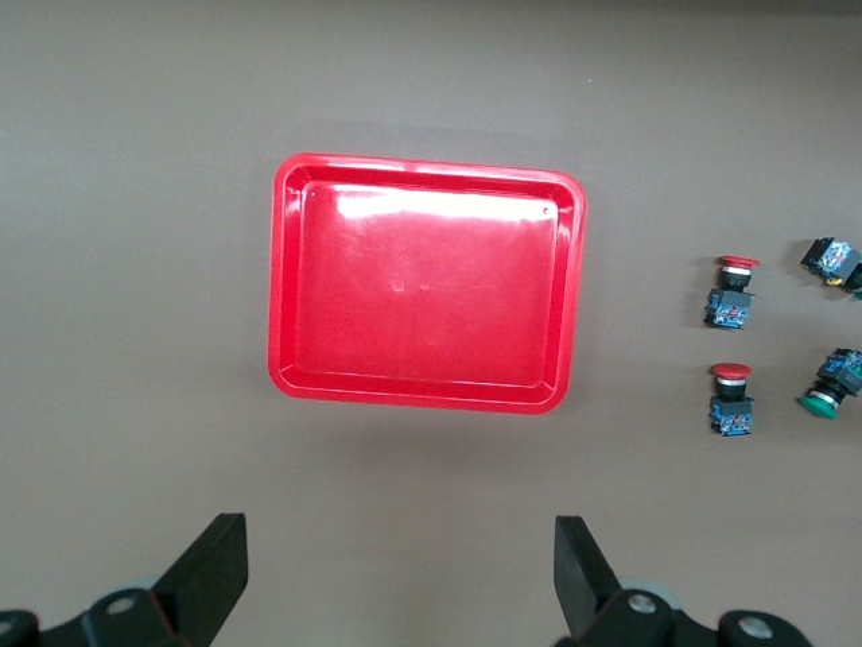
forward gripper travel left to the red tray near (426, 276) ... 43.4 centimeters.
up-down alignment to the red tray, tool frame ... 8.3 centimeters up.
